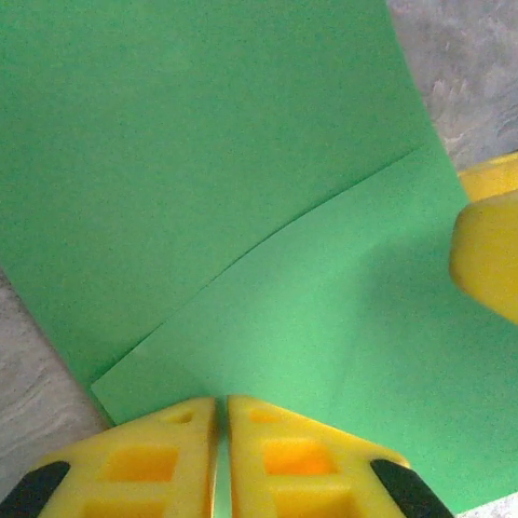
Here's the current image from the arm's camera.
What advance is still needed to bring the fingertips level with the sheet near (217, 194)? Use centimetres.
1.2 centimetres in the pointing direction.
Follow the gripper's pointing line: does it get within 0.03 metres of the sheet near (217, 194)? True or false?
false
